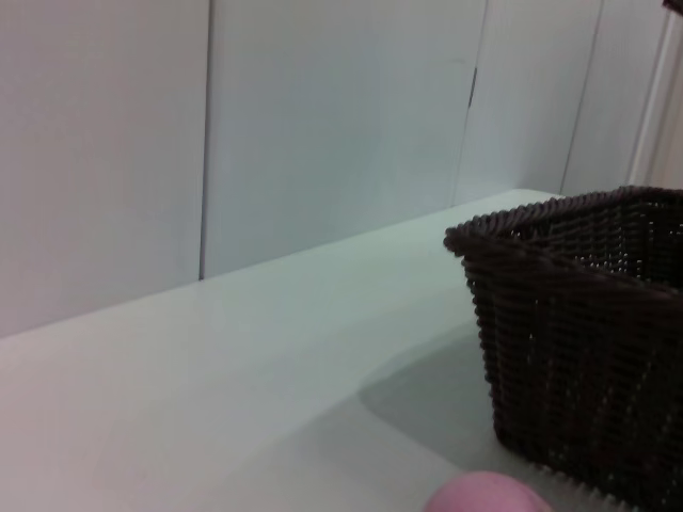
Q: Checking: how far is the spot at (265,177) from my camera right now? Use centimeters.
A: 41.8 cm.
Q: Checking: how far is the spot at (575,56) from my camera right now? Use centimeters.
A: 71.4 cm.
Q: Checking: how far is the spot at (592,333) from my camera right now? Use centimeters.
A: 22.3 cm.
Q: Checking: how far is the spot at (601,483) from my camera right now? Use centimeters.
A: 24.6 cm.
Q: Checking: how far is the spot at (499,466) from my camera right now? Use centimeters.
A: 26.2 cm.
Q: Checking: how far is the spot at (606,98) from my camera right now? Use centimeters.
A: 80.6 cm.
